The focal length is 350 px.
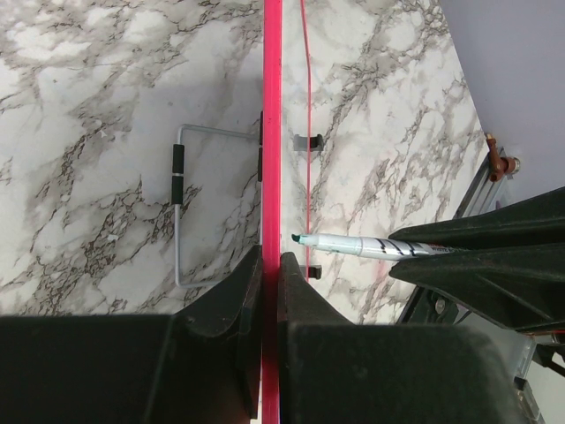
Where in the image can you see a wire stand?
(179, 194)

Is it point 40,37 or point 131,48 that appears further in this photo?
point 131,48

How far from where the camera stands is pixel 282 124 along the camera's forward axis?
397 millimetres

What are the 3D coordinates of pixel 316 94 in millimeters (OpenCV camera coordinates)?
(39, -150, 427)

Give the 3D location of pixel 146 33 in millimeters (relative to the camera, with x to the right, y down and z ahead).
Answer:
(-121, -161, 301)

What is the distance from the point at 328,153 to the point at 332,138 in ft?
0.069

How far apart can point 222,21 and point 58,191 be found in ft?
0.732

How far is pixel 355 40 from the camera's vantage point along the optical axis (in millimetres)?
468

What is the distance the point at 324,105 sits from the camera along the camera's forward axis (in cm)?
43.7

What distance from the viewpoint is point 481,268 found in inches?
5.84

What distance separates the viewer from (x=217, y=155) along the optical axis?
0.348 metres

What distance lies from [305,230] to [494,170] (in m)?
0.539

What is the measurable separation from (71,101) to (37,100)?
0.073ft

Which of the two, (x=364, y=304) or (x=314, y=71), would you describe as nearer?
(x=314, y=71)

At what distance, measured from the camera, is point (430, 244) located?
0.547 ft

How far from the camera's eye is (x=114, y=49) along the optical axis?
28.6cm

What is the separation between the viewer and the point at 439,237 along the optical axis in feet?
0.529

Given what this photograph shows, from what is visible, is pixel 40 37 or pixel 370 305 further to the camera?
pixel 370 305
